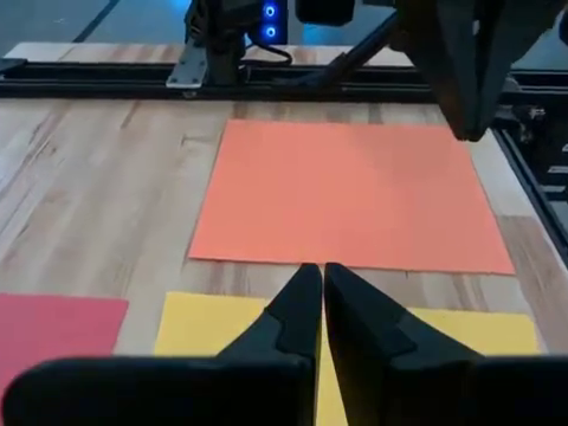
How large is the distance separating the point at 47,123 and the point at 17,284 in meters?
0.268

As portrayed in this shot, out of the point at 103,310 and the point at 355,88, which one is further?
the point at 355,88

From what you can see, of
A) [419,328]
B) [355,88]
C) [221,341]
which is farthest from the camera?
[355,88]

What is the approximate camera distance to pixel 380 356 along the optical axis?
0.061 m

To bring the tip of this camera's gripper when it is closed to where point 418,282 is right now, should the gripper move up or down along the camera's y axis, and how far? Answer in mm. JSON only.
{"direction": "down", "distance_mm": 43}

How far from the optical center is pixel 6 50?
2453mm

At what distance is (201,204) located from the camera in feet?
1.370

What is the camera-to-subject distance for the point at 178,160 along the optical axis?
1.539 ft

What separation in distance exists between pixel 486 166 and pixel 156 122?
428 millimetres

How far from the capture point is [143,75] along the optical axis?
58.1 centimetres

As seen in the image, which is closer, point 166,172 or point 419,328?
point 419,328

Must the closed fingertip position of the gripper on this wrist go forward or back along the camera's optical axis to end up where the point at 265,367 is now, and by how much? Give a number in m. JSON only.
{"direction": "back", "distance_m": 0.075}

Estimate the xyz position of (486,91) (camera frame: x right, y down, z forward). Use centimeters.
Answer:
(9.9, -5.9, 18.4)

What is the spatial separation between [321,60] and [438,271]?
422 mm

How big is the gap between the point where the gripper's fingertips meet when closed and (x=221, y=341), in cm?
22.7

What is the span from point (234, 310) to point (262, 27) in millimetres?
374

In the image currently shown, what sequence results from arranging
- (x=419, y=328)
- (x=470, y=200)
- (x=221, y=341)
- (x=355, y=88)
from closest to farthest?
(x=419, y=328), (x=221, y=341), (x=470, y=200), (x=355, y=88)

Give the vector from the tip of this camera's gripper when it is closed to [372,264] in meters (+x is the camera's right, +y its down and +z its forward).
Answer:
(0.071, 0.028, 0.251)

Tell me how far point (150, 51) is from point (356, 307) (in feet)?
2.289

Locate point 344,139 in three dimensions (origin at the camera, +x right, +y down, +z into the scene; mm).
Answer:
(79, -95, 494)

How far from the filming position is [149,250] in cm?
37.5

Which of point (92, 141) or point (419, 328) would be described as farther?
point (92, 141)

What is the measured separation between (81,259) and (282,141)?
266 mm

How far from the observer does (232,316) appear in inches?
12.81

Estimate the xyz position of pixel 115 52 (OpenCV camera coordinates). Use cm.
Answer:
(-28.9, -27.5, 66.1)

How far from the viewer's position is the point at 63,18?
2801 millimetres

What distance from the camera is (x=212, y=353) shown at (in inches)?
11.92
